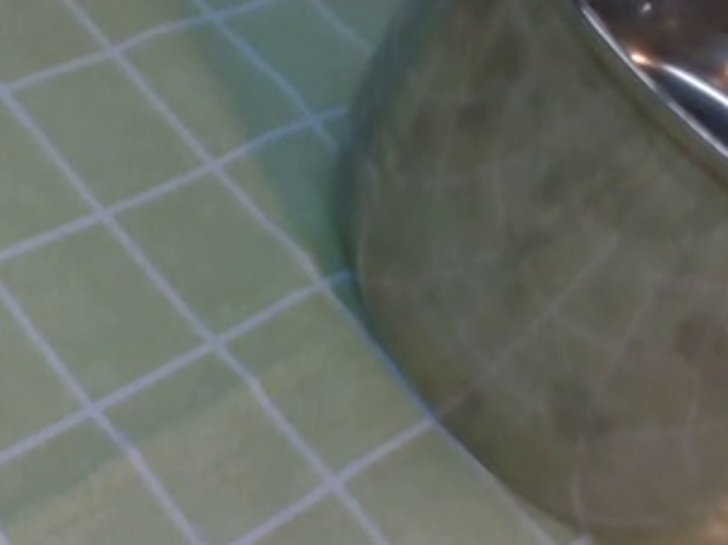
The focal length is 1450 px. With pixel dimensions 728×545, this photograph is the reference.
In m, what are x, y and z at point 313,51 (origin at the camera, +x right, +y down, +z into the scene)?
(-0.016, -0.069, 0.461)

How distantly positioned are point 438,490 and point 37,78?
16.1 centimetres

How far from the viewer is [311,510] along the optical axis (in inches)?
14.22

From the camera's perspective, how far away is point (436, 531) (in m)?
0.37

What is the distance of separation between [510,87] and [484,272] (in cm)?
4.8

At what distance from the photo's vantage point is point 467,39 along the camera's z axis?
1.116 feet

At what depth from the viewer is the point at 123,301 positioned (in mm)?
376

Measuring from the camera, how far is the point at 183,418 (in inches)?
14.26

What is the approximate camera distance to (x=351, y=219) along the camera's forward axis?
1.344 ft

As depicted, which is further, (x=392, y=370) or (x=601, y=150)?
(x=392, y=370)

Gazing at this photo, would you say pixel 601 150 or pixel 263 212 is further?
pixel 263 212

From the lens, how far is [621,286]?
32.3 cm

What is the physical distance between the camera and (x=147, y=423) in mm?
357

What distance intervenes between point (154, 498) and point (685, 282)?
133 mm

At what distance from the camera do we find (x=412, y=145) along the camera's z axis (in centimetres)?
36.7

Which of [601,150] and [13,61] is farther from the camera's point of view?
[13,61]

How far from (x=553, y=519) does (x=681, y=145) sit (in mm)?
131

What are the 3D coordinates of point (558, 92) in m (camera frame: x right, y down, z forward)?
(0.041, -0.038, 0.314)

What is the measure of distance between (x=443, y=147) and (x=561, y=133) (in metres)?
0.04

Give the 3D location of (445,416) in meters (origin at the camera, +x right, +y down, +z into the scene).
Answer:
(0.022, 0.039, 0.390)

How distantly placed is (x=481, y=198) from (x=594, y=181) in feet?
0.12
